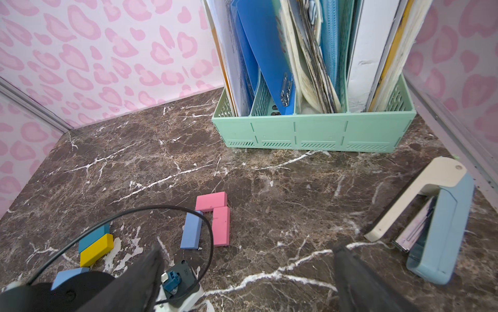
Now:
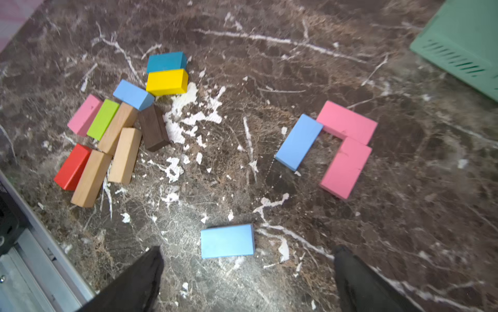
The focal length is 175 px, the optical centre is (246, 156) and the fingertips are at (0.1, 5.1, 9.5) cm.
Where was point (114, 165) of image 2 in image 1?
out of view
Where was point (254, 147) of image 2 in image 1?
[169, 251]
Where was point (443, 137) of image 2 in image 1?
[258, 177]
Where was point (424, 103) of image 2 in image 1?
[244, 167]
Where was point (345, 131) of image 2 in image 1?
[211, 206]
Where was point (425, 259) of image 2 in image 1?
[281, 245]
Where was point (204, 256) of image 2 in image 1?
out of view
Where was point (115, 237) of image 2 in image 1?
out of view
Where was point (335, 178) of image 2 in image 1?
[216, 235]
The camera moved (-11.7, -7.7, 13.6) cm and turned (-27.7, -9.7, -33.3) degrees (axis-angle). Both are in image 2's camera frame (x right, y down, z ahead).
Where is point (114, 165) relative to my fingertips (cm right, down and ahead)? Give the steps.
Same point in image 1: out of view, so can't triangulate
Depth ≈ 24.8 cm
Right of the camera = (x − centre x) × depth ÷ focal length = (114 − 246) × 24.8 ÷ 175 = -18.7 cm
Down from the camera = (y − centre y) × depth ÷ focal length = (165 − 156) × 24.8 ÷ 175 = 1.3 cm
Offset = (right, down, depth) − fingertips = (-18.7, 1.3, 24.8) − (0.1, 5.1, 9.5) = (-18.8, -3.8, 15.3) cm
Is that point where the fingertips would close? no
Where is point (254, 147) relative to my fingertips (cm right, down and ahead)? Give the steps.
Same point in image 1: (169, 251)
Lens distortion: small
With the camera's turn undone = (169, 251) rotated by (27.7, 9.7, 33.3) degrees = (194, 119)
Parallax in x = 194 − 254 = -60 px
Pixels from centre = 194 − 246 = -52 px
Depth = (focal length × move right − pixels from centre × move ahead) ÷ parallax = (175 × (-11.7) − (-52) × 13.6) ÷ (-60) = (-2047.5 − (-707.2)) ÷ (-60) = -1340.3 ÷ (-60) = 22.3 cm
Right of the camera = (x − centre x) × depth ÷ focal length = (254 − 246) × 22.3 ÷ 175 = 1.0 cm
Down from the camera = (y − centre y) × depth ÷ focal length = (147 − 156) × 22.3 ÷ 175 = -1.1 cm
Offset = (right, down, depth) − fingertips = (1.0, -1.1, 22.3) − (0.1, 5.1, 9.5) = (0.9, -6.2, 12.8) cm
Is that point where the fingertips would close? no
